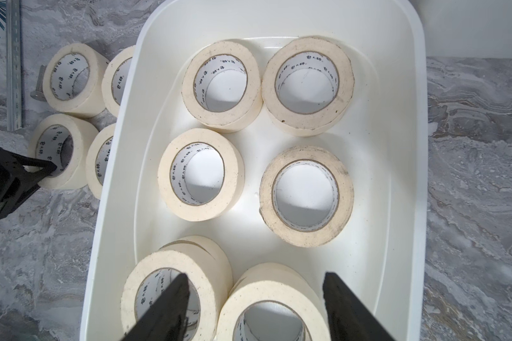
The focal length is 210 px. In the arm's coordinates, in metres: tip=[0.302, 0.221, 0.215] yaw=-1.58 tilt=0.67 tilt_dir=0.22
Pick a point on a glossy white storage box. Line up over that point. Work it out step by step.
Glossy white storage box: pixel (260, 12)
Spot straight below the gripper: (283, 238)
Offset right in the picture: about -0.028 m
Offset up in the picture: about 0.288 m
Picture right, in the arm's axes = (cos(yaw), sin(yaw)) = (cos(-1.58), sin(-1.58)) = (-0.009, -1.000)
Picture up, in the arm's axes = (-sin(yaw), cos(yaw)) = (1.000, -0.009)
Move = offset right * picture right + offset up * picture up = -0.028 * (-0.009, -1.000) + 0.288 * (1.000, -0.009) = (0.288, 0.025) m
Target = tip + move = (0.302, 0.221) + (0.288, 0.025) = (0.590, 0.246) m
Distance to move = sqrt(0.288^2 + 0.025^2) = 0.289 m
Lined up to begin with (within 0.02 m)? 0.289 >= 0.02, so no
